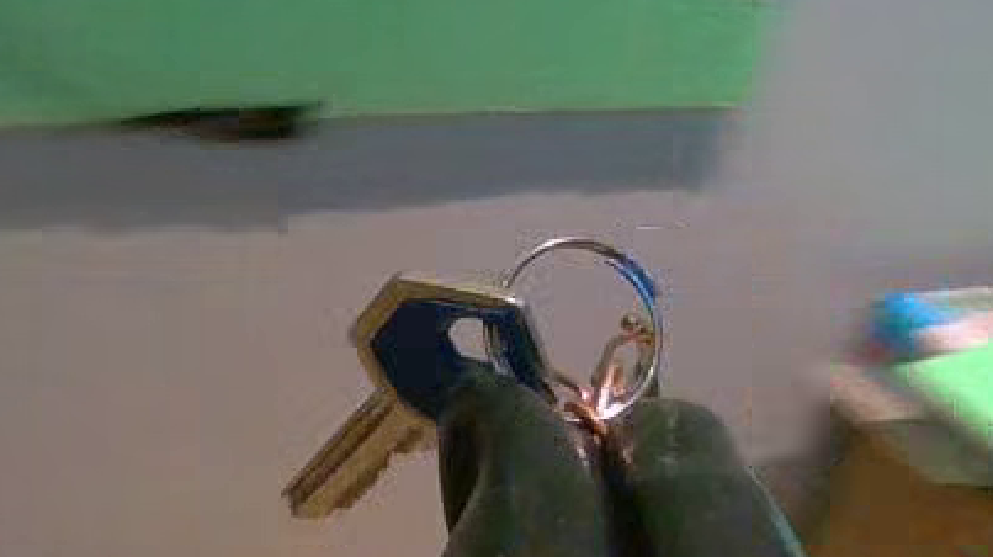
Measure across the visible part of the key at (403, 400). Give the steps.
Real span ~ 1.6 cm
Endpoints: (357, 322), (430, 445)
Apparent span = sqrt((430 - 357)**2 + (445 - 322)**2) = 143 px
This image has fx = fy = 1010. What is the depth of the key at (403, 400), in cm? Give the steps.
Depth = focal length * real span / apparent span = 1010 * 1.6 / 143 = 11.3 cm
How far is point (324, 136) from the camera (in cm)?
46.9
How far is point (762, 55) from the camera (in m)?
0.537
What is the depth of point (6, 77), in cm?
39.6
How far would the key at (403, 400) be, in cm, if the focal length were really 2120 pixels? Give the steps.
Depth = focal length * real span / apparent span = 2120 * 1.6 / 143 = 23.7 cm
